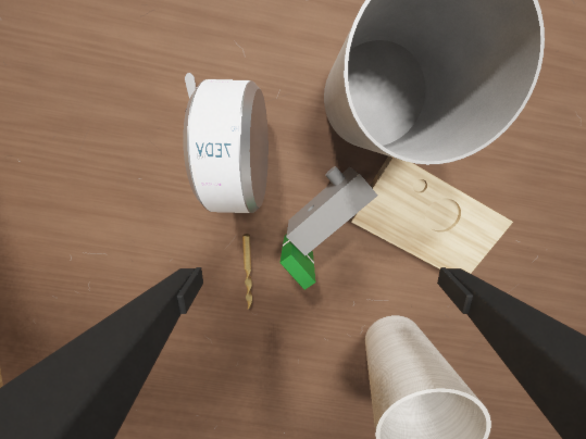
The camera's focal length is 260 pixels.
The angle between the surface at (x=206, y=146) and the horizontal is 8°.
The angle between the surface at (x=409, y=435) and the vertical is 8°.
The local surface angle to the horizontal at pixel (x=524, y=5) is 90°.
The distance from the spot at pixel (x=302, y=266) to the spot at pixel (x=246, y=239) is 0.07 meters.
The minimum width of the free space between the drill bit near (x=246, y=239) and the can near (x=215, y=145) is 0.04 meters.
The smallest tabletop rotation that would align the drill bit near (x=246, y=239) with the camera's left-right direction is 90°.
